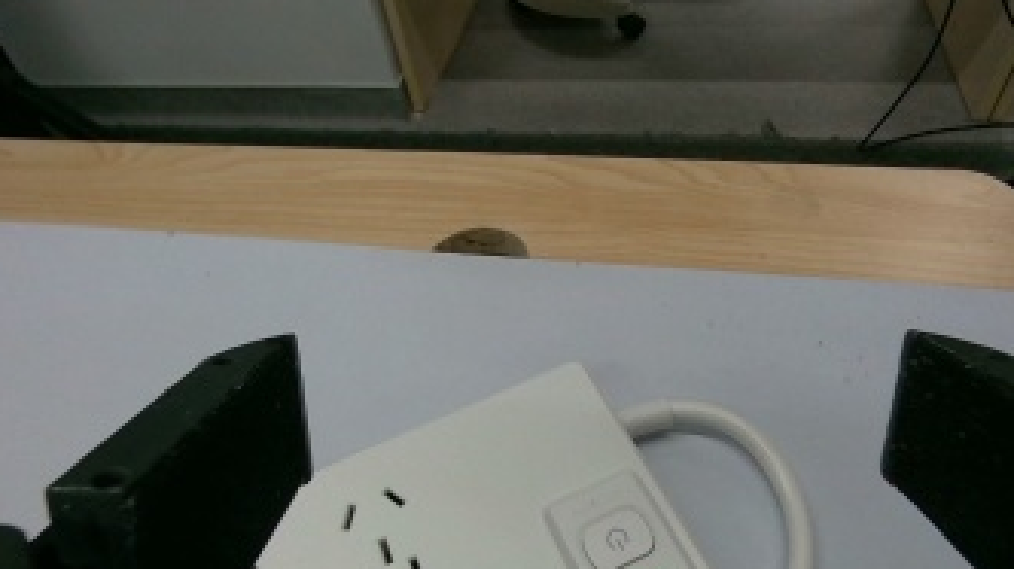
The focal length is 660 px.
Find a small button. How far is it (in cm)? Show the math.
Pixel: (616, 537)
Edge pixels: (587, 555), (647, 525)
Span in pixels = √((647 − 587)² + (555 − 525)²) = 67 px
True span ≈ 1.8 cm
Distance from the camera = focal length × true span / span in pixels = 660 × 1.8 / 67 = 17.7 cm
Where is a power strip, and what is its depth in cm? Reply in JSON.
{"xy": [482, 555], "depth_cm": 17.8}
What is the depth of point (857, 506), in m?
0.201
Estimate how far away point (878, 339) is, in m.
0.239
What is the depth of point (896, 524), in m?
0.196
